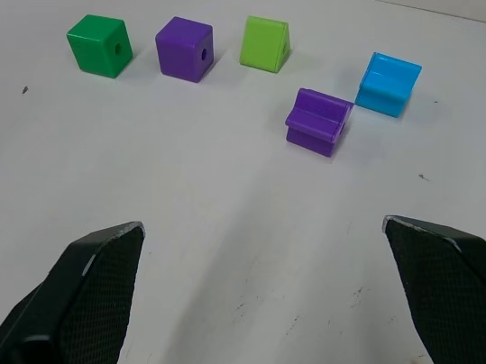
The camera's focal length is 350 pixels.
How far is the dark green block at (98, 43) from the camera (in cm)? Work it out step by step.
Real span ≈ 4.2 cm
Endpoints: (91, 14), (108, 77)
Span in pixels = sqrt((108 - 91)^2 + (77 - 14)^2) = 65 px
Depth = focal length * real span / span in pixels = 350 * 4.2 / 65 = 22.6 cm
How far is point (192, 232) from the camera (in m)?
0.182
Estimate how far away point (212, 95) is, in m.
0.247
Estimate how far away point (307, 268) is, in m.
0.172
